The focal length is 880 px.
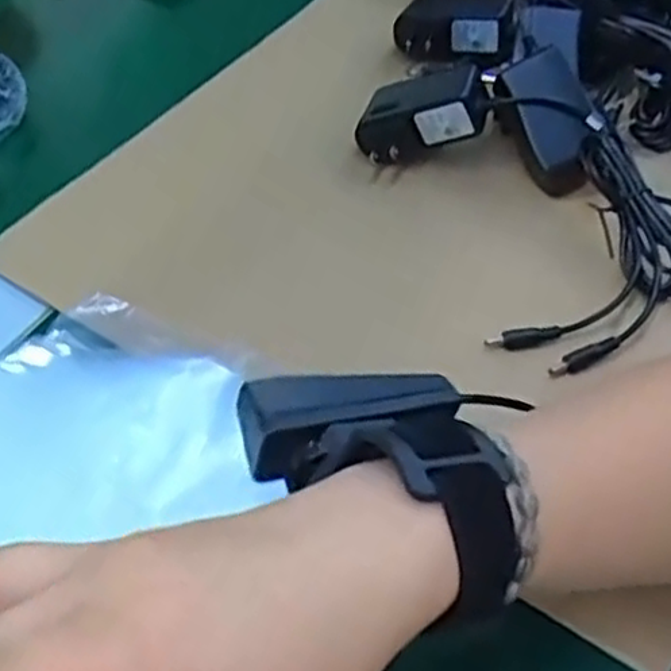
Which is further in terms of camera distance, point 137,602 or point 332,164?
point 332,164

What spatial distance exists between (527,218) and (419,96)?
9.0cm

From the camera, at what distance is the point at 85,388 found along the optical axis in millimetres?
414

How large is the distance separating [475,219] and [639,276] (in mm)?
92

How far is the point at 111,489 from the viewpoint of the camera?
15.18 inches

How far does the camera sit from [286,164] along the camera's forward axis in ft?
1.645

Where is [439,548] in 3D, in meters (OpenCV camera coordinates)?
(0.027, 0.055, 0.237)

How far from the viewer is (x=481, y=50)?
0.569m

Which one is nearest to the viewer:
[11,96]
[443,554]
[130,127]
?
[443,554]

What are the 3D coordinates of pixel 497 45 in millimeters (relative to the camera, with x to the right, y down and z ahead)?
(105, -187, 562)

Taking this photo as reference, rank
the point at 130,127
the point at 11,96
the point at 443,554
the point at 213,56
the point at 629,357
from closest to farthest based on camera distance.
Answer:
the point at 443,554
the point at 629,357
the point at 11,96
the point at 213,56
the point at 130,127

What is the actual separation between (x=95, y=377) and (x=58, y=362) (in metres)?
0.021

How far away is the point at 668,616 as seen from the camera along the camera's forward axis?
33.5cm

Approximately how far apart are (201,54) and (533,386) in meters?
0.596

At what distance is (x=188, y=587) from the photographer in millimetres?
206

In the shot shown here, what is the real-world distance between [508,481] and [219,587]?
91 millimetres

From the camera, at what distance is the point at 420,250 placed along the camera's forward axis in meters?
0.493

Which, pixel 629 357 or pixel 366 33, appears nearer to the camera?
pixel 629 357

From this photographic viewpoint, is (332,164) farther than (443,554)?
Yes

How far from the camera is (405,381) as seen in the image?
12.00 inches

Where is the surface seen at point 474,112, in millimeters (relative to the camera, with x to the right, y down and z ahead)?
(76, -122, 479)

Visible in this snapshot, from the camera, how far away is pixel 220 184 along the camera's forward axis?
505 millimetres

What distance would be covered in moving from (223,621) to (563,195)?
0.345 meters
